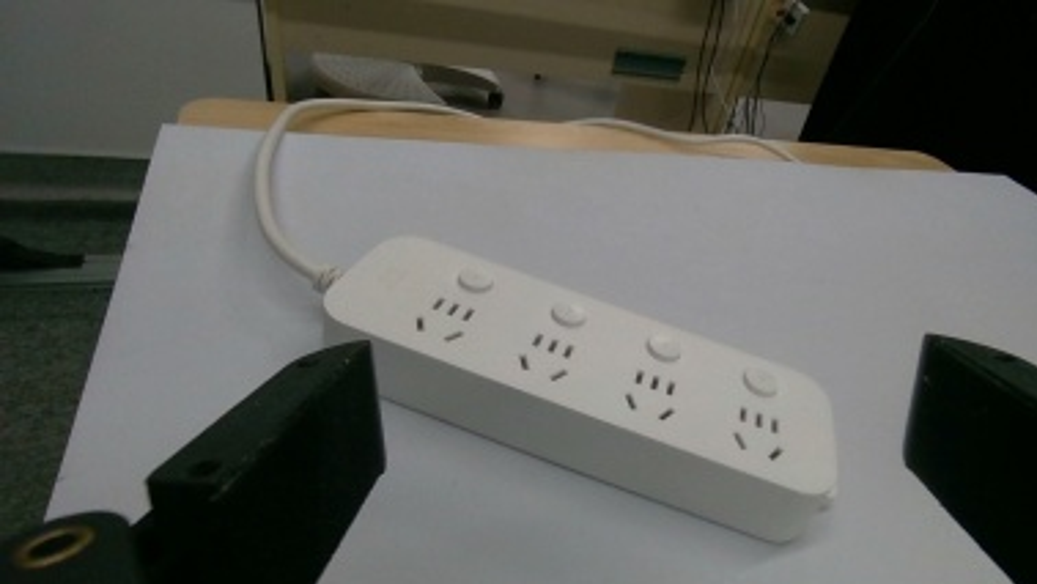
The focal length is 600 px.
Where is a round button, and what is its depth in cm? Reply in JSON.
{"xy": [761, 382], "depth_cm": 24.1}
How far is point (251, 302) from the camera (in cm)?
25.4
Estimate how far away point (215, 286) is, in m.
0.257
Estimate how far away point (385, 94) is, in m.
1.695
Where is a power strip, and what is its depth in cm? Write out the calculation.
Location: (689, 420)
Edge pixels: (326, 293), (835, 474)
Size in pixels = √((835 - 326)² + (474 - 293)²) = 540 px
Physical size ≈ 19.9 cm
Depth = focal length · physical size / size in pixels = 600 · 19.9 / 540 = 22.1 cm
